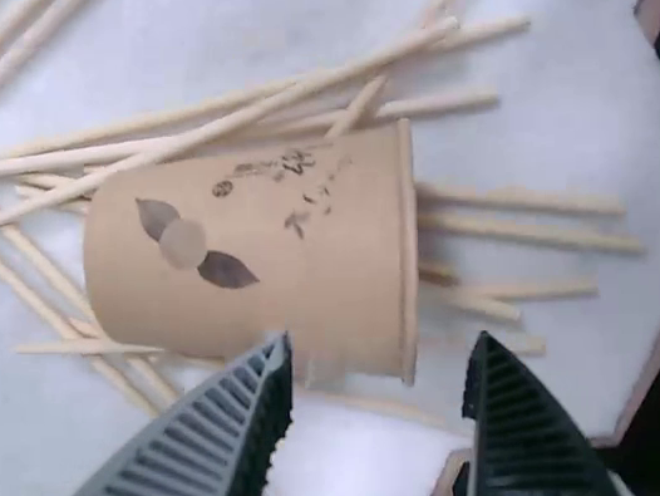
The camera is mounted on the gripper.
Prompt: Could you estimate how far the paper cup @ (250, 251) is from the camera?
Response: Looks like 13.8 centimeters.

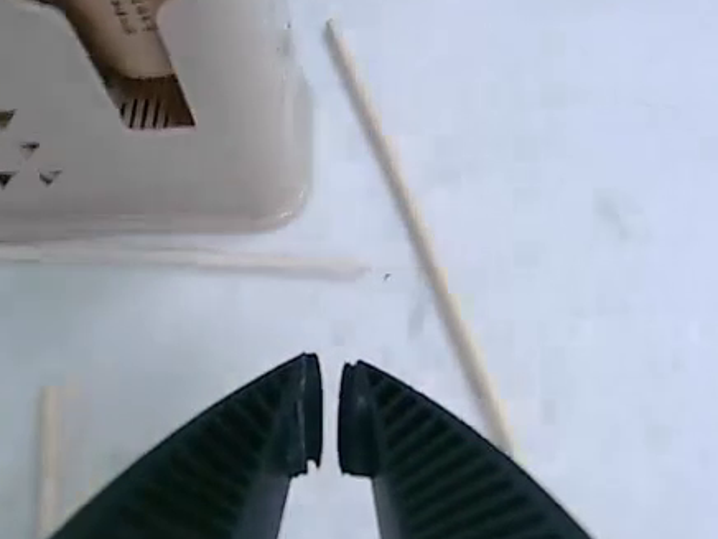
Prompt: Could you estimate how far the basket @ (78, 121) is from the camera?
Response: Looks like 21.4 centimeters.

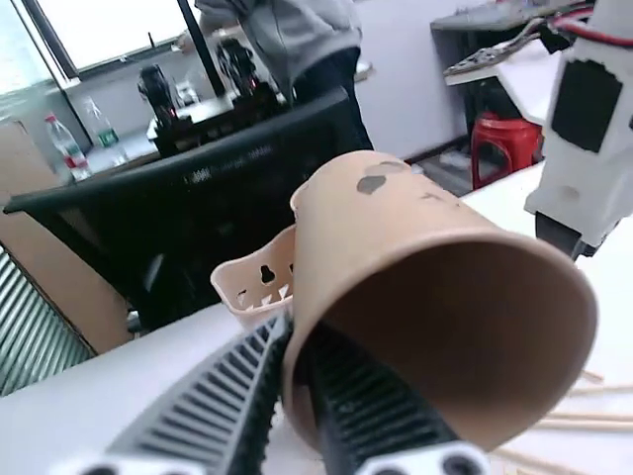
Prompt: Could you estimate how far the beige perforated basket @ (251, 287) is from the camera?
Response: Looks like 33.4 centimeters.

